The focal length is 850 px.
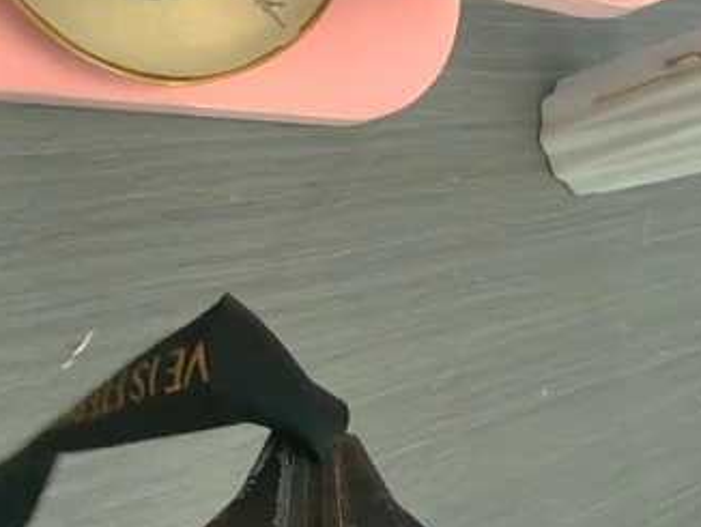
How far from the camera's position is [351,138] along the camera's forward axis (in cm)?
48.5

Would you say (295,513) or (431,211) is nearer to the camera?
(295,513)

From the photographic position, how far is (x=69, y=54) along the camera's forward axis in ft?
1.20

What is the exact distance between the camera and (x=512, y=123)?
0.56m

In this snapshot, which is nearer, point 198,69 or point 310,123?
point 198,69

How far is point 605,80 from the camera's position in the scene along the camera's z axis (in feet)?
1.76

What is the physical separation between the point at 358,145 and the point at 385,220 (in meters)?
0.05

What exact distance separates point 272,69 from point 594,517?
1.213ft

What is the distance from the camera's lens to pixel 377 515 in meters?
0.09

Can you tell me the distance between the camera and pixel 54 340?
14.83 inches

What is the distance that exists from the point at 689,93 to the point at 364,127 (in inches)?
7.21

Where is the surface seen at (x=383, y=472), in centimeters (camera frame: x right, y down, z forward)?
(1.9, 11.9, 47.3)

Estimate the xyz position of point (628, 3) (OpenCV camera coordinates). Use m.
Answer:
(0.104, -0.097, 0.326)

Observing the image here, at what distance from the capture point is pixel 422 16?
1.603 feet

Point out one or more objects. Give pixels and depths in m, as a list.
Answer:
- grey table [508, 308]: 0.543 m
- ribbon [162, 403]: 0.155 m

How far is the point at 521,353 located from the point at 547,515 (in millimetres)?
108

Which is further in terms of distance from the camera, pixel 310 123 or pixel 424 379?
pixel 424 379

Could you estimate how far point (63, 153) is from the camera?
0.39 metres
